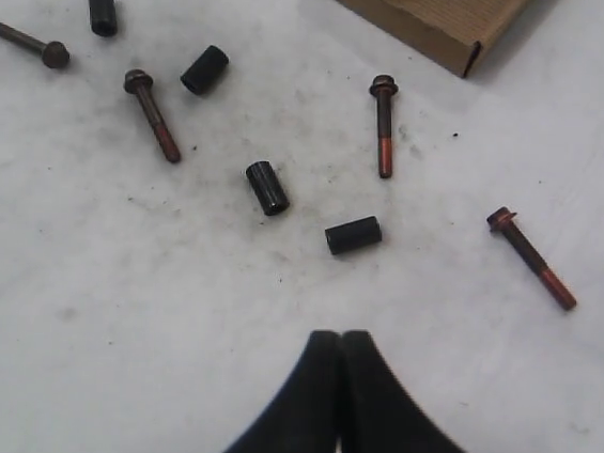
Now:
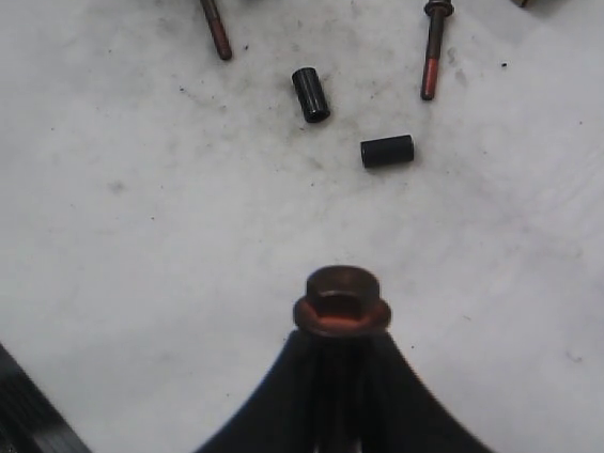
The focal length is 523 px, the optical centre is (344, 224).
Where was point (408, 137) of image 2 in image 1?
[373, 218]
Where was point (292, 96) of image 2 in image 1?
[248, 191]
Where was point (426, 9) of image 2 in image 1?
[371, 90]
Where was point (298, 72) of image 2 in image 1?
[252, 166]
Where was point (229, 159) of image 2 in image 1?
[188, 266]
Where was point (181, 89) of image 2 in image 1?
[129, 198]
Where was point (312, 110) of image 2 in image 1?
[271, 203]
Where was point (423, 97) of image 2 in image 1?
[382, 176]
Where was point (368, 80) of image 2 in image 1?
[323, 165]
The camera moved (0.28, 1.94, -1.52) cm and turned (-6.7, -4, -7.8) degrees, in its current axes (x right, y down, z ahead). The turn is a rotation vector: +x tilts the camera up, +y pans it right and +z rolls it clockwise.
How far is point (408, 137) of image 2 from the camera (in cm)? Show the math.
Same point in image 1: (373, 218)
Lens distortion: small
Without the rotation = (373, 218) rotated by (6.7, 4, 7.8) degrees = (415, 163)
Disparity in y = 163 - 137 = 26 px
Pixels from centre = 163 - 224 = -61 px
Depth = (focal length * move down - pixels from centre * move ahead) / disparity = (523 * 1.94 - (-61) * (-1.52)) / 26 = (1014.62 - 92.72) / 26 = 921.9 / 26 = 35.5 cm
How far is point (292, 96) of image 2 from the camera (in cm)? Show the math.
Same point in image 1: (248, 191)
Lens distortion: small
Without the rotation = (248, 191) rotated by (6.7, 4, 7.8) degrees = (294, 119)
Disparity in y = 119 - 96 = 23 px
Pixels from centre = 119 - 224 = -105 px
Depth = (focal length * move down - pixels from centre * move ahead) / disparity = (523 * 1.94 - (-105) * (-1.52)) / 23 = (1014.62 - 159.6) / 23 = 855.02 / 23 = 37.2 cm
